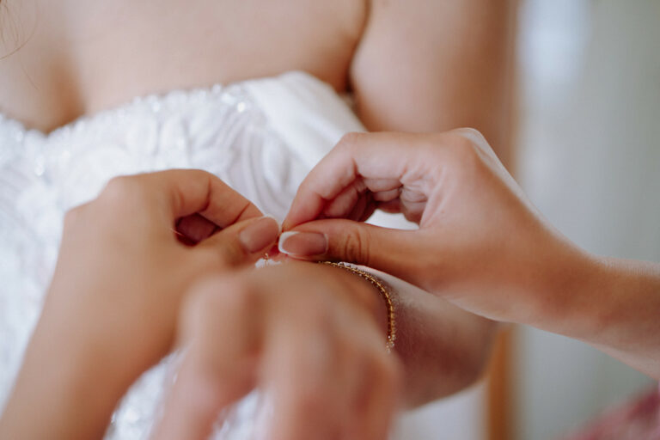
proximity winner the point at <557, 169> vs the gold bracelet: The gold bracelet.
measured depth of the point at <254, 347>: 6.2 in.
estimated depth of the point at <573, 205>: 14.1 in.
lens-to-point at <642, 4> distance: 12.2 in.
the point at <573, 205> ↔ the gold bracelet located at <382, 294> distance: 6.5 in.
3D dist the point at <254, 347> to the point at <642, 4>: 11.3 in.
